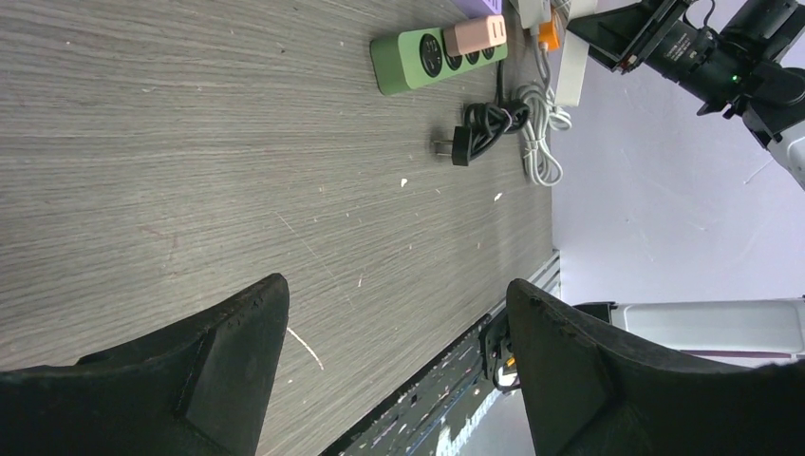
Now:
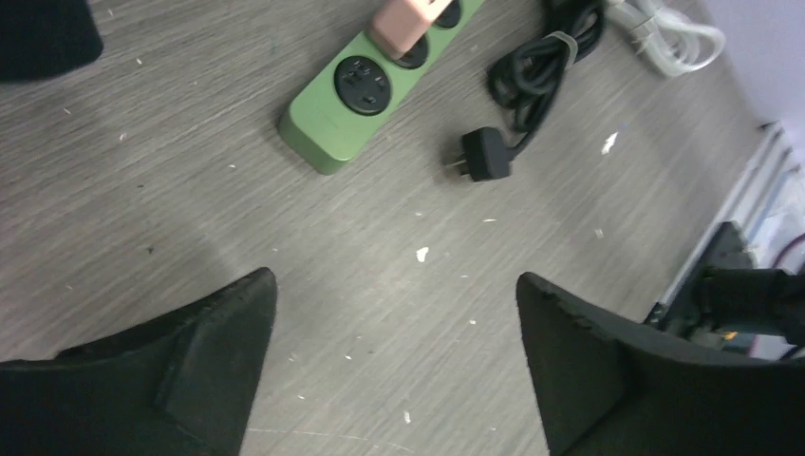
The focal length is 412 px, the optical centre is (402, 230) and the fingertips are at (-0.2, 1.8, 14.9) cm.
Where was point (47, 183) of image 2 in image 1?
out of view
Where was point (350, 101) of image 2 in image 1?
[424, 58]
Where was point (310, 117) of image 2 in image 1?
[406, 49]
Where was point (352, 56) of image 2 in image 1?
[433, 36]
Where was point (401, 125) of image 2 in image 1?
[421, 98]
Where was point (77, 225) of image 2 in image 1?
out of view
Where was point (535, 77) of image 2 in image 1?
[491, 125]
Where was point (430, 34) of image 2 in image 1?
[463, 58]
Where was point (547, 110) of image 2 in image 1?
[485, 150]
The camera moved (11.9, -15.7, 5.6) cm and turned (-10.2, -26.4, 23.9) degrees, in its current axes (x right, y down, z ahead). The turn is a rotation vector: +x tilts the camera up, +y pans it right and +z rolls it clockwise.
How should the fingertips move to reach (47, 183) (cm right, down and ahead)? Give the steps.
In image 1: out of view, so can't triangulate
Depth ~ 19.1 cm
Right of the camera ~ -16.7 cm
Down from the camera ~ -2.2 cm
Offset = (right, down, depth) - fingertips = (-16.7, -2.2, 19.1) - (-0.2, 1.8, 14.9) = (-16.5, -4.0, 4.2) cm
Between the fingers? no
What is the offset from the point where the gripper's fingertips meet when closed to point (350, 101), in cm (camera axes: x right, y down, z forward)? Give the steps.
In image 1: (424, 58)
Lens distortion: small
Without the rotation = (424, 58) rotated by (10.2, 26.4, -23.9) degrees = (531, -96)
Disparity in y = -96 - 101 = -197 px
Pixels from centre = -96 - 230 = -326 px
Depth = (focal length * move down - pixels from centre * move ahead) / disparity = (412 * (-15.7) - (-326) * 5.6) / (-197) = (-6468.4 - (-1825.6)) / (-197) = -4642.8 / (-197) = 23.6 cm
Right of the camera = (x - centre x) * depth / focal length = (350 - 402) * 23.6 / 412 = -3.0 cm
Down from the camera = (y - centre y) * depth / focal length = (101 - 230) * 23.6 / 412 = -7.4 cm
Offset = (right, down, depth) - fingertips = (-3.0, -7.4, 23.6) - (-0.2, 1.8, 14.9) = (-2.8, -9.2, 8.7) cm
Between the fingers? no
